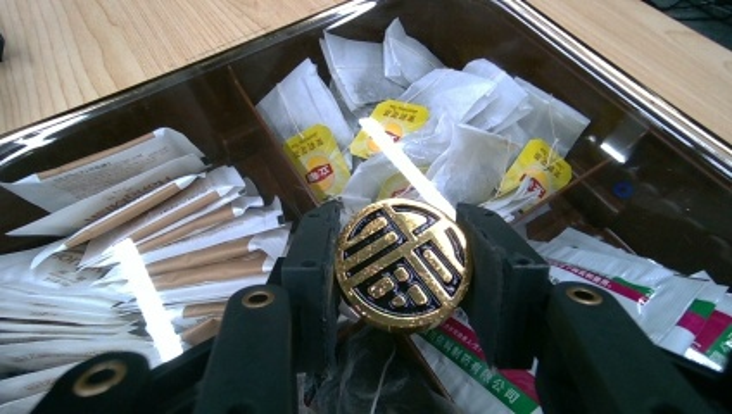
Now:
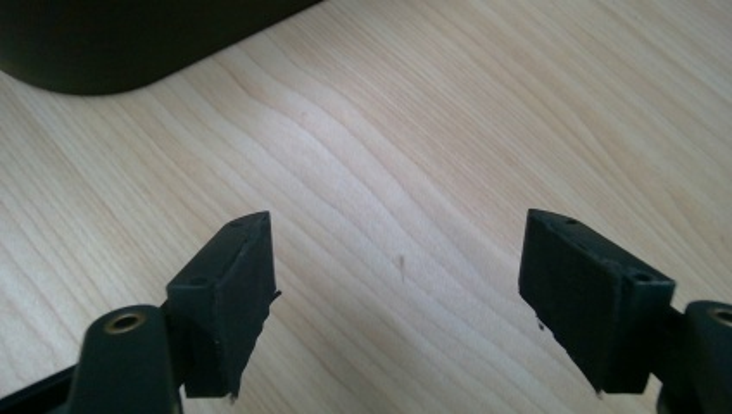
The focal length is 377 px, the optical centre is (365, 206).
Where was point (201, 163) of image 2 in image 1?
out of view
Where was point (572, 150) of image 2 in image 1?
out of view
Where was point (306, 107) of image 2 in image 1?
out of view
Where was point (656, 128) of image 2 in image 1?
out of view
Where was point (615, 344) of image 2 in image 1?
on the gripper
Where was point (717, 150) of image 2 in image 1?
out of view
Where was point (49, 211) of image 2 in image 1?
out of view
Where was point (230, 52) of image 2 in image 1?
out of view
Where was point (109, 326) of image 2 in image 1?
on the gripper
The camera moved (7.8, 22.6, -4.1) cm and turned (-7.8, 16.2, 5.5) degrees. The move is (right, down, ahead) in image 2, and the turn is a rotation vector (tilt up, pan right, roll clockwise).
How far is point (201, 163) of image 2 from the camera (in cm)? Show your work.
Match in image 1: out of view, so can't triangulate
Depth ≈ 14.5 cm
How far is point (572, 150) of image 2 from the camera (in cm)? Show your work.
Match in image 1: out of view, so can't triangulate
Depth ≈ 19.1 cm
